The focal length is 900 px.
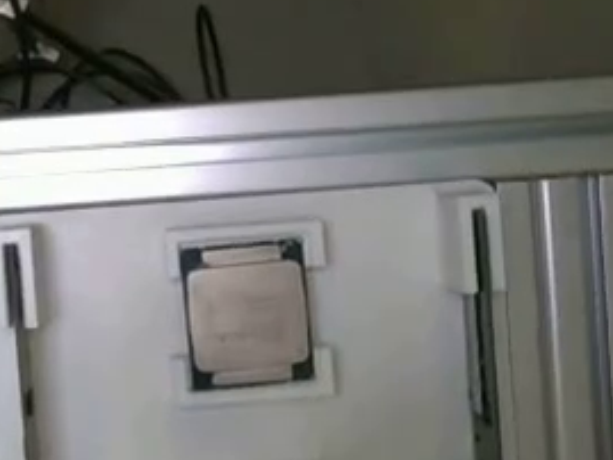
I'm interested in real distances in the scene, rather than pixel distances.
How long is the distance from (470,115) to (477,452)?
0.420ft

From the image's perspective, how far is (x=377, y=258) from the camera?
347 mm

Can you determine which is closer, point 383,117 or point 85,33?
point 383,117

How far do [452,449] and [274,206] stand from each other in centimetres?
11.4

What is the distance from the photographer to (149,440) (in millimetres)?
334

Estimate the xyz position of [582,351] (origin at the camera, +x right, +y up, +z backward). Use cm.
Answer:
(10.5, -4.7, -37.1)

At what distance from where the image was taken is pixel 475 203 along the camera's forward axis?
1.077ft

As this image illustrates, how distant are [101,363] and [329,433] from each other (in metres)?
0.089

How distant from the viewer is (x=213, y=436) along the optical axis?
0.338m

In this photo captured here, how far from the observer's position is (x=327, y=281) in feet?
1.128

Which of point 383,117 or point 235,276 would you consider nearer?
point 235,276

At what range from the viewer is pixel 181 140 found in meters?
0.342

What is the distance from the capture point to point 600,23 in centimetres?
127.8

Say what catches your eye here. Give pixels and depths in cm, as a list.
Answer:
- like stick (26,385): 31.4 cm

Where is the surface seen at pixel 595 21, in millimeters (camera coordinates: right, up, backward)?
(386, 284, -1277)

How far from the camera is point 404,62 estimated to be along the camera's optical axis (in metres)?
1.228

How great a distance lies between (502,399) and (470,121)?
105 mm

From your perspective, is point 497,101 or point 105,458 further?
point 497,101
